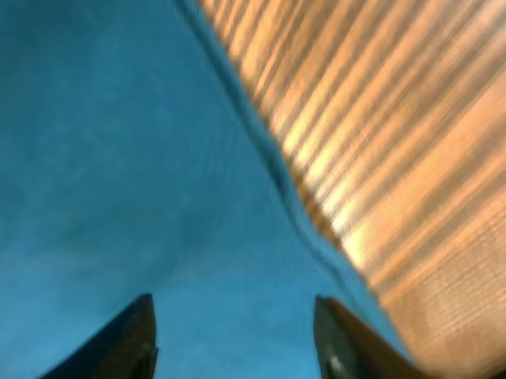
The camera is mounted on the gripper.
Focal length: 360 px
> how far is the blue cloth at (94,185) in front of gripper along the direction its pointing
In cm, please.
6.8 centimetres
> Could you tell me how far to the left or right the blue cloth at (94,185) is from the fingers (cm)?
left 6.5 centimetres
